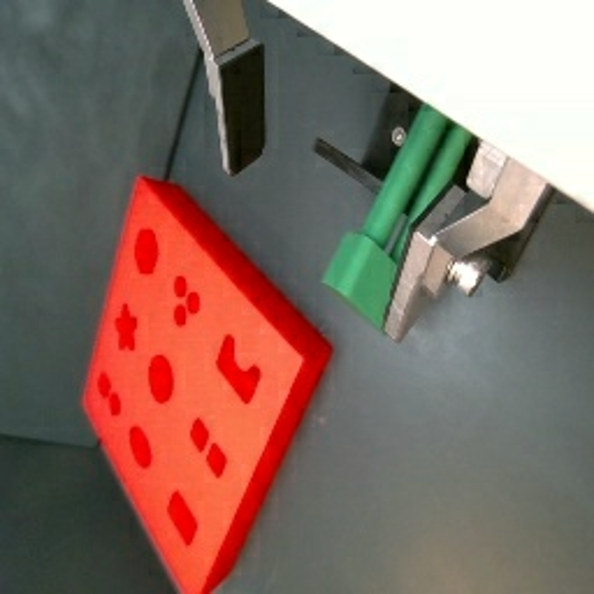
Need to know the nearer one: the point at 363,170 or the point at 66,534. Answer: The point at 363,170.
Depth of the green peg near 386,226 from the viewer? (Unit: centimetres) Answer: Approximately 18.6 centimeters.
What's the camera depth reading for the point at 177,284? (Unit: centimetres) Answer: Approximately 34.0 centimeters.
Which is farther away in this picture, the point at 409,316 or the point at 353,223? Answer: The point at 353,223.
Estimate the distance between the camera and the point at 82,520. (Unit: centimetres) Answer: Approximately 44.7 centimeters.
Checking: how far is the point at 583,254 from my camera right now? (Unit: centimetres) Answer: Approximately 21.3 centimeters.
